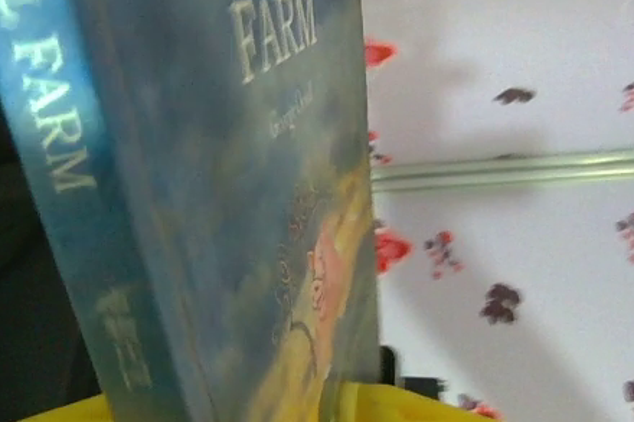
Query: In the gripper's own frame, what is the left/right and up/down move toward the blue book (m)? Answer in a sentence.
Result: The in-plane displacement between the gripper axis and the blue book amounts to 0.009 m left and 0.063 m up.
